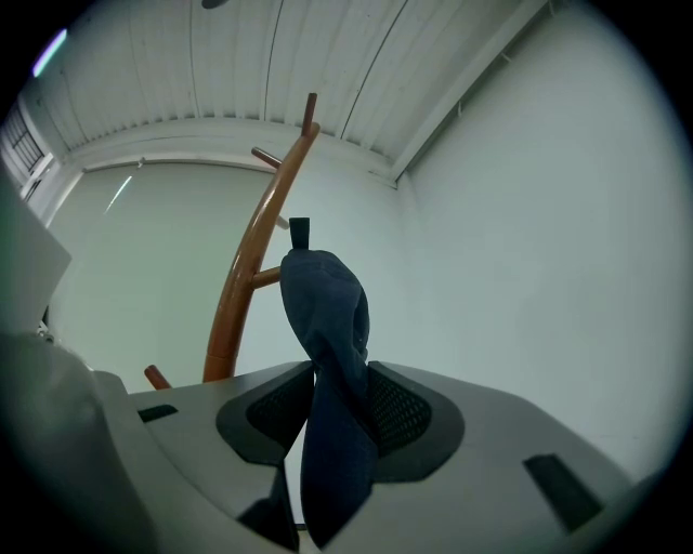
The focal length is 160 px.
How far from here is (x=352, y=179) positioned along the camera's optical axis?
3.795 ft

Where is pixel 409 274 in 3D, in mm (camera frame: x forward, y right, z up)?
(1011, 406, 24)

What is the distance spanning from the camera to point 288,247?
2.687ft

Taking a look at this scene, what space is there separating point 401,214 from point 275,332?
1.169 metres

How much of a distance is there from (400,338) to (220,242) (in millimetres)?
1145

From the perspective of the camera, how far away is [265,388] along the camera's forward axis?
63 millimetres

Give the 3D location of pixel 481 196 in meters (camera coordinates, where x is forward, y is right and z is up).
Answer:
(0.622, 0.663, 0.403)

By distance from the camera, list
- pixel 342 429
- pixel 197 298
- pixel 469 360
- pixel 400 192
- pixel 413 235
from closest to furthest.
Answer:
pixel 342 429 → pixel 469 360 → pixel 197 298 → pixel 413 235 → pixel 400 192

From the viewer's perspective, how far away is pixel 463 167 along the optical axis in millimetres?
724

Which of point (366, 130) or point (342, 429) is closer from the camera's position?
point (342, 429)

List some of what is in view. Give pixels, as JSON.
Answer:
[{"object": "cap", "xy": [325, 325]}]

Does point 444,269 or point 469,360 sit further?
point 444,269

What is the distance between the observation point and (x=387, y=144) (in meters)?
1.159

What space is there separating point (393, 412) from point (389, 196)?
1.414 m

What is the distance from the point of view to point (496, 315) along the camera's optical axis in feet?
1.625

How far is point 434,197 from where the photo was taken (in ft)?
3.063

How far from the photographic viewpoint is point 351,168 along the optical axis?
120.0 centimetres

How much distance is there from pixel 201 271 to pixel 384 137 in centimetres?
162.8
